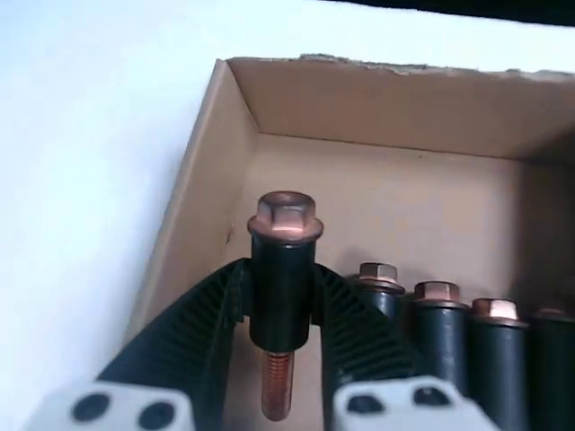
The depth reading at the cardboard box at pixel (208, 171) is 0.16 m.
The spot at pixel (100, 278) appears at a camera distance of 0.19 m.
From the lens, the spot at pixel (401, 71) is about 0.15 m away.
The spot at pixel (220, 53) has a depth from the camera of 0.22 m.
